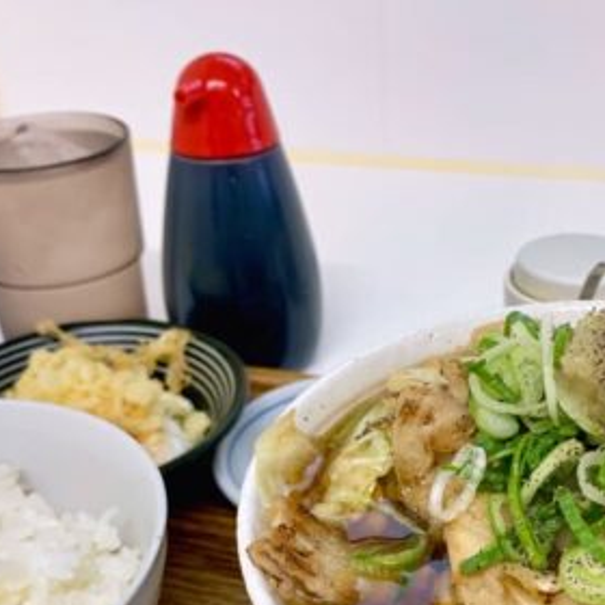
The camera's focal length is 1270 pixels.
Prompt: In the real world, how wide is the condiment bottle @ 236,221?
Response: roughly 6.6 cm

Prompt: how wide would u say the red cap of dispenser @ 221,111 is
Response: Around 4.9 cm across.

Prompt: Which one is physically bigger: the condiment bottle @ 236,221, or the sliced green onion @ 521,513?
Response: The condiment bottle, at its longest.

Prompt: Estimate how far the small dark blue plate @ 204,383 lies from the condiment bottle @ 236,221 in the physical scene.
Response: About 8.1 cm apart.

